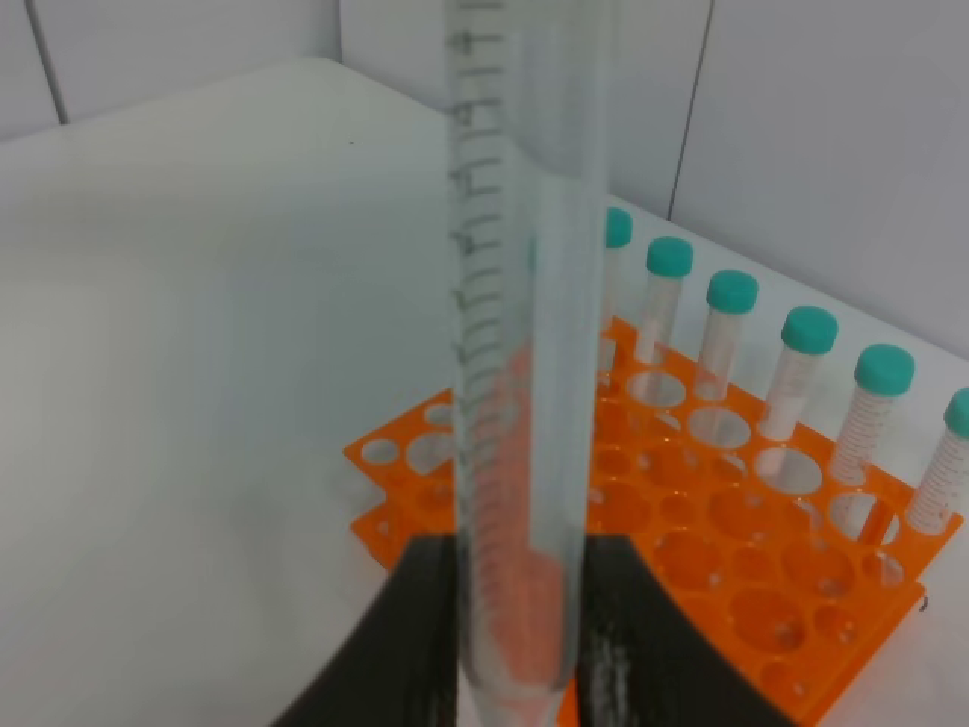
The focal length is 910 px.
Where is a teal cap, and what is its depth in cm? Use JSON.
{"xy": [886, 367], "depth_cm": 34.9}
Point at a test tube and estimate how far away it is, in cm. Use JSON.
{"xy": [732, 294], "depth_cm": 38.7}
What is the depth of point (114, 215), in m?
0.63
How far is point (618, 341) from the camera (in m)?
0.45
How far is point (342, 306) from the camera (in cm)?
56.5
